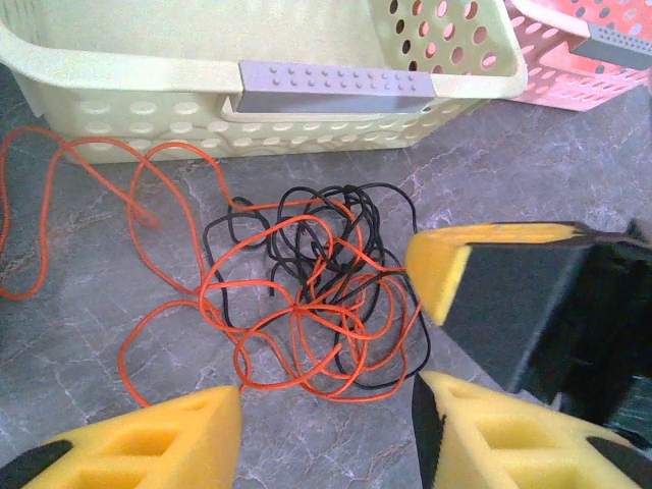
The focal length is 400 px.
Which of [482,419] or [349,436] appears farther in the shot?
[349,436]

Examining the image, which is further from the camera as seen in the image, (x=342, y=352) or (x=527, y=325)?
(x=342, y=352)

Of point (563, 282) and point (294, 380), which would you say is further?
point (294, 380)

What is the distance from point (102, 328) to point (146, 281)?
25 millimetres

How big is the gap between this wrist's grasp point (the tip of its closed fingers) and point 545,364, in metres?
0.090

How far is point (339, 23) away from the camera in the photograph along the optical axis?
25.6 cm

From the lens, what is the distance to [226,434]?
0.272ft

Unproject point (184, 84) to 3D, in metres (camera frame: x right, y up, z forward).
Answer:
(-0.039, 0.047, 0.115)

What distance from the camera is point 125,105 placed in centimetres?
13.3

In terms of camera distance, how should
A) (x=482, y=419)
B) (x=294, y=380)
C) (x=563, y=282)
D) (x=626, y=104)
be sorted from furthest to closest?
(x=626, y=104)
(x=294, y=380)
(x=563, y=282)
(x=482, y=419)

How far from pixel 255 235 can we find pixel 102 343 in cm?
8.1

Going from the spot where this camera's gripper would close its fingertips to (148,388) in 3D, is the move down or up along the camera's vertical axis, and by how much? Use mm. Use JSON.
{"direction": "down", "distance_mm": 24}

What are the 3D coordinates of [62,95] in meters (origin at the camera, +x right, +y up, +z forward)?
(-0.078, 0.046, 0.120)

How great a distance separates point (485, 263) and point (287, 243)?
9.8cm

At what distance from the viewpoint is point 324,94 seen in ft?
0.445

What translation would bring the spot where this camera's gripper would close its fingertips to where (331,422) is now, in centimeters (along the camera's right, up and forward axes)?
(0.4, -5.0, 9.8)

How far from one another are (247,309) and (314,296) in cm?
3.4

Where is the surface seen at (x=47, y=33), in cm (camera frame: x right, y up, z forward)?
(-12.3, 9.5, 17.8)

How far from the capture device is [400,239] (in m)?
0.237

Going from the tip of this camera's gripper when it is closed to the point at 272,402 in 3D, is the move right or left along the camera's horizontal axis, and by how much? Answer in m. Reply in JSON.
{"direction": "left", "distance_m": 0.023}

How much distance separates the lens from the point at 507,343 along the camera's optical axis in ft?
0.462

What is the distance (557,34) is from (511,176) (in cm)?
9.8

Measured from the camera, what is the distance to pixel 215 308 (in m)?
0.183

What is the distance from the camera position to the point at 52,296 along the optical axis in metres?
0.158

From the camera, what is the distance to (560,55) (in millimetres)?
251

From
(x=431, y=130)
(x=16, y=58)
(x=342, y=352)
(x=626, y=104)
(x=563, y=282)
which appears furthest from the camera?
(x=626, y=104)

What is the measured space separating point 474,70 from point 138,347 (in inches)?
8.28
